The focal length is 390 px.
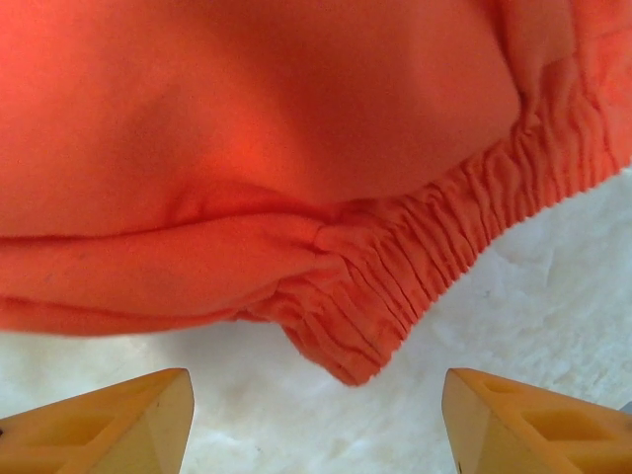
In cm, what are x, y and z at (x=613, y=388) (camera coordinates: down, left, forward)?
(11.0, -22.2, 28.7)

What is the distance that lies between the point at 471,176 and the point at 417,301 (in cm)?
3.8

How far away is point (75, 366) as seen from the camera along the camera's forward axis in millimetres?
108

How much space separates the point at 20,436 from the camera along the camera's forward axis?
0.061 meters

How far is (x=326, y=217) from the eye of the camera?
9.9 centimetres

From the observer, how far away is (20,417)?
0.221ft

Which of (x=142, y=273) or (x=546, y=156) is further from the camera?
(x=546, y=156)

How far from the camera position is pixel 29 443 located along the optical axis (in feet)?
0.198

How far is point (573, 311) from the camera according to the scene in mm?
209

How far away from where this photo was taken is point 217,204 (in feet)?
0.284

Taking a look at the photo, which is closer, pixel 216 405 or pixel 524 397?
pixel 524 397

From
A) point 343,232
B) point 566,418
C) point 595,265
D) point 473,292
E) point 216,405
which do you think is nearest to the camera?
point 566,418

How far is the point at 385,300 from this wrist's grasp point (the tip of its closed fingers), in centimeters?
3.0

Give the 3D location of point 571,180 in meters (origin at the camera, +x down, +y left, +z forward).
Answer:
(-0.018, -0.075, 0.113)

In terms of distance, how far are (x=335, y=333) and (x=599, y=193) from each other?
0.145 meters

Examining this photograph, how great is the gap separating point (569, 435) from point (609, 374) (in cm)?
26.4

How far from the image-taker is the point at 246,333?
12.7 cm

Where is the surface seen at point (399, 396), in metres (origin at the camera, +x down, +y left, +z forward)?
(0.072, -0.039, 0.179)

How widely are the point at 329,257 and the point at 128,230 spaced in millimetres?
46

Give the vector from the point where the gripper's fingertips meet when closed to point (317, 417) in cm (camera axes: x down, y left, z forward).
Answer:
(3.8, 0.0, 6.8)

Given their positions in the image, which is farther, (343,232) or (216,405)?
(216,405)

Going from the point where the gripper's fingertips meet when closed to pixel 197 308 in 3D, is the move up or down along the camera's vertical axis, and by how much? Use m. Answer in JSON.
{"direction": "up", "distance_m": 0.021}

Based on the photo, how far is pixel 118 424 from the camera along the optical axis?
0.214ft

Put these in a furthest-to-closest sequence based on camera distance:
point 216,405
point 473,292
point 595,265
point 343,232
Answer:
point 595,265, point 473,292, point 216,405, point 343,232

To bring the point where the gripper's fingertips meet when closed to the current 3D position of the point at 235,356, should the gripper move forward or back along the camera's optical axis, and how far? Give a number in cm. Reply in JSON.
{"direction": "forward", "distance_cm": 3.6}

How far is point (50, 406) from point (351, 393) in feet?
0.384

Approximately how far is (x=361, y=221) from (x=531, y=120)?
0.055m
